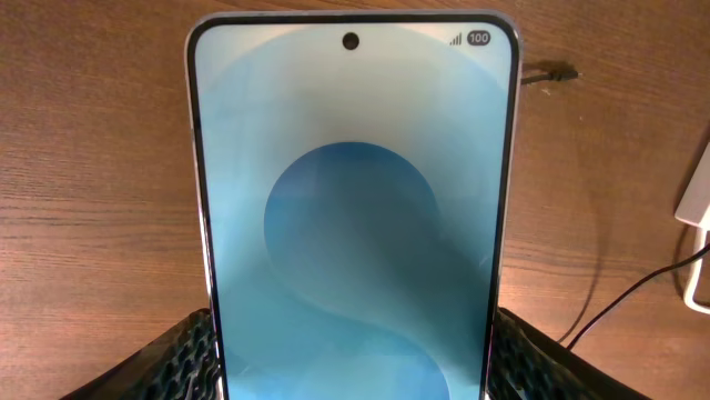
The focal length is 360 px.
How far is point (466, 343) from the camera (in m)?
0.090
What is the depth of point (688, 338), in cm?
45.7
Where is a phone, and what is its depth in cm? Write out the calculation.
Location: (353, 105)
Edges: (200, 205), (505, 205)
Size in the image = 505 − 200 = 305 px
True size ≈ 6.9 cm
Distance from the camera = focal length × true size / size in the image = 360 × 6.9 / 305 = 8.1 cm
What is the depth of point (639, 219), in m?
0.372
